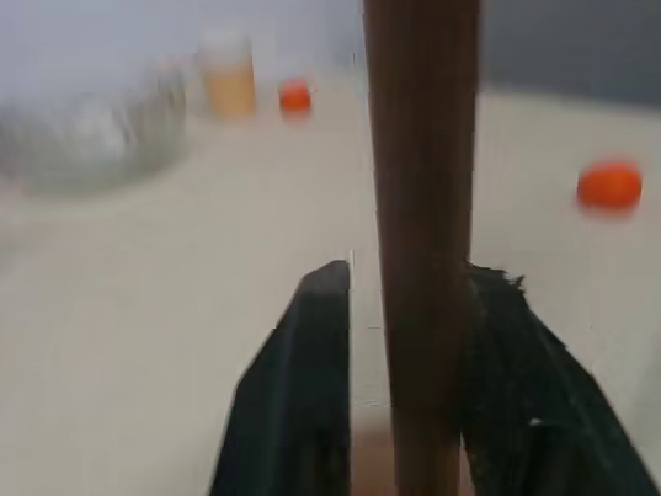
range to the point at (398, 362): 0.076 meters
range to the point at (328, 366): 0.067 meters
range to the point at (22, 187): 0.469 meters
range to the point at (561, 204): 0.366 meters
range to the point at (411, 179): 0.061 meters
